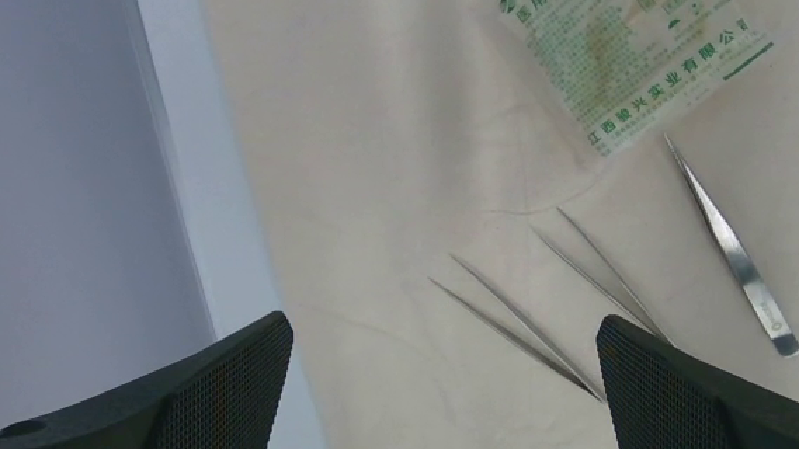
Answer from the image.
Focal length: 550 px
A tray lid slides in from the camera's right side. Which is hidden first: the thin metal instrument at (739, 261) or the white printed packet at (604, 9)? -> The thin metal instrument
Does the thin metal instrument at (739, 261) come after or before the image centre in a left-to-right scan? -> After
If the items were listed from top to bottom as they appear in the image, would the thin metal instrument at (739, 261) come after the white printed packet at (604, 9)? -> Yes
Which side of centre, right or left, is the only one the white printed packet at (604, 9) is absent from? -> Left
